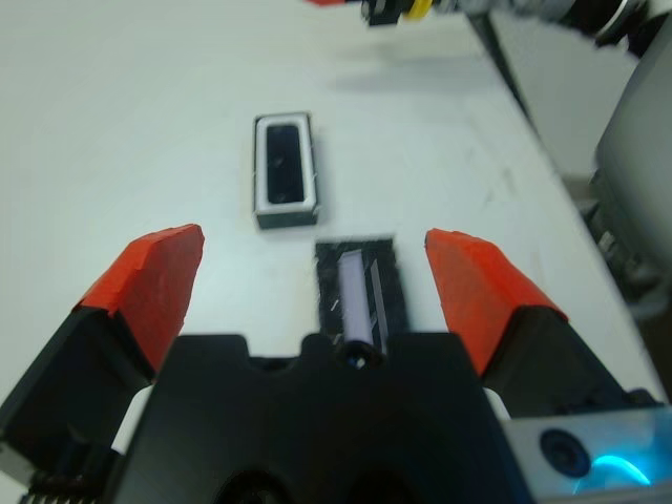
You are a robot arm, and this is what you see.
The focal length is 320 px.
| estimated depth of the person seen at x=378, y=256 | Person not found |
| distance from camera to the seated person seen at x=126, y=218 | Not found |
